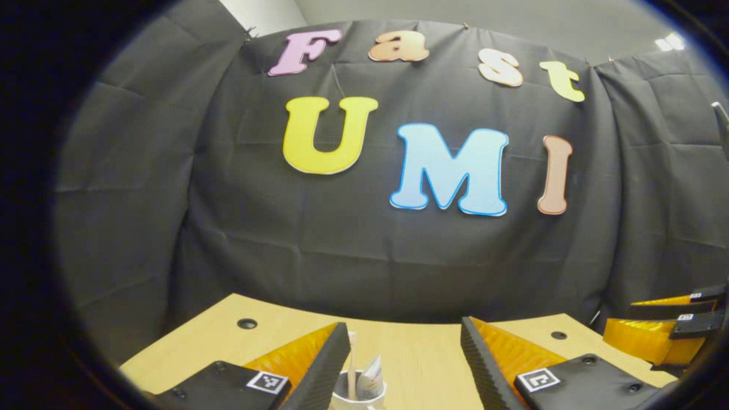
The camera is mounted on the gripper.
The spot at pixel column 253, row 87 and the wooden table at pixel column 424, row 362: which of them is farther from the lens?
the spot at pixel column 253, row 87
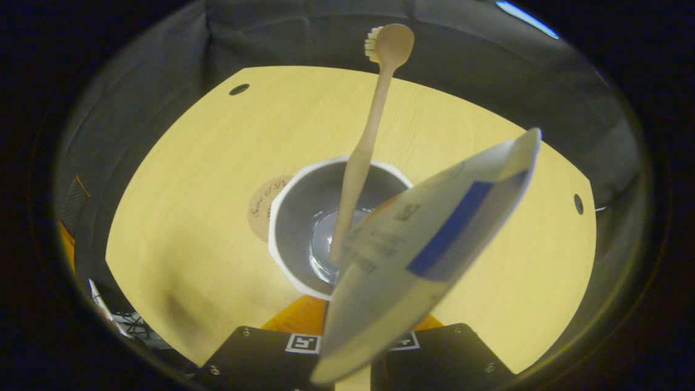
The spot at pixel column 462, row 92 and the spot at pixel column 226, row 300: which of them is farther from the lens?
the spot at pixel column 462, row 92
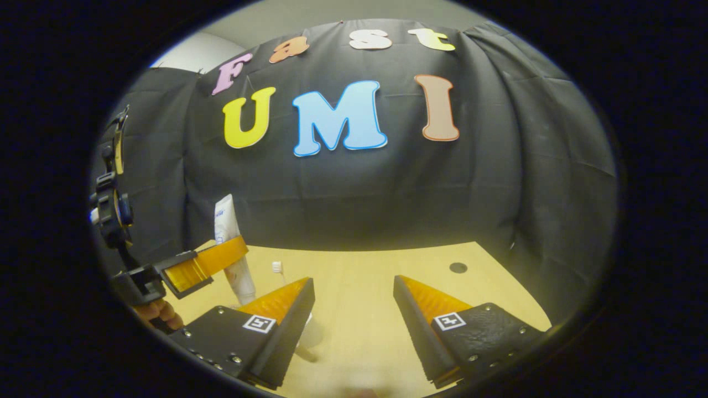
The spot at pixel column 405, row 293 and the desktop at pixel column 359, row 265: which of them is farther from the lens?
the desktop at pixel column 359, row 265
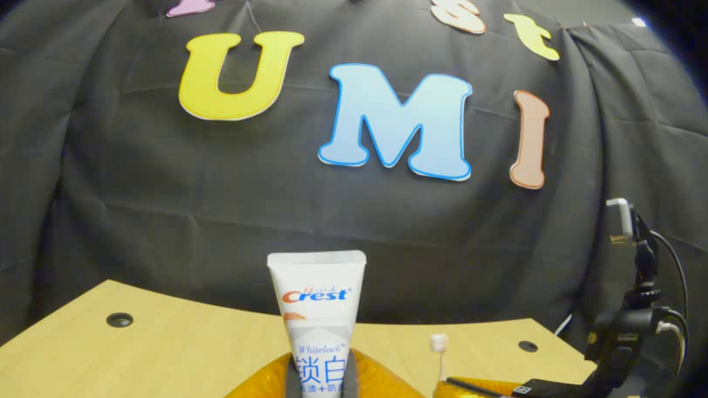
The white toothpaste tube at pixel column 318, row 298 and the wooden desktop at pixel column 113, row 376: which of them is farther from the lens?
the wooden desktop
